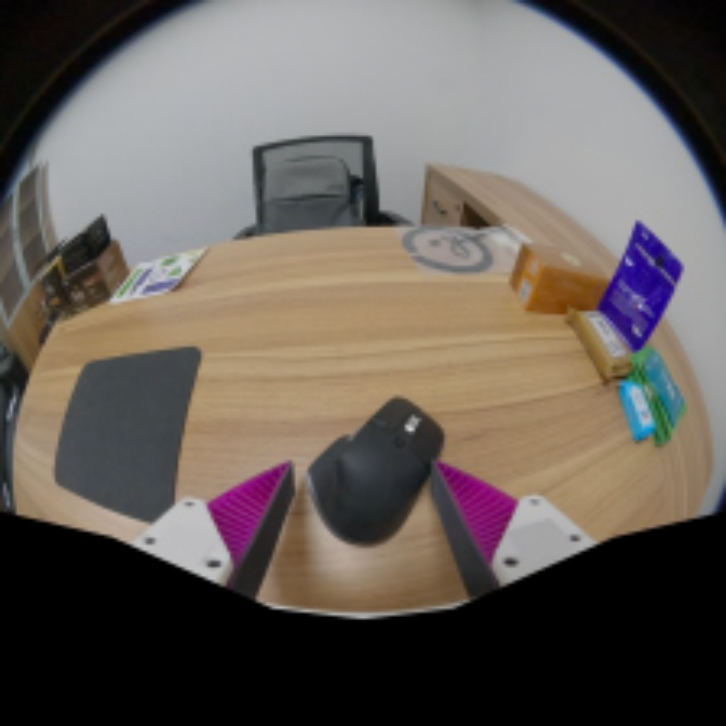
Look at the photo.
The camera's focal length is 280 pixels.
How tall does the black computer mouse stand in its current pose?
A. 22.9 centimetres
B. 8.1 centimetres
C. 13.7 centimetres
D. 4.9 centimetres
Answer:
D
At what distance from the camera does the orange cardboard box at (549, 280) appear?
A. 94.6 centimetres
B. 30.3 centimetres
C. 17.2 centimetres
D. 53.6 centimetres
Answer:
B
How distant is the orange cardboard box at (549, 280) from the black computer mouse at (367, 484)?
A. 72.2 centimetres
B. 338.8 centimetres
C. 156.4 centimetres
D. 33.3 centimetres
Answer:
D
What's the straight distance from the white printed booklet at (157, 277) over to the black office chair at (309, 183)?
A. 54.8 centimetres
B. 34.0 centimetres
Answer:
A
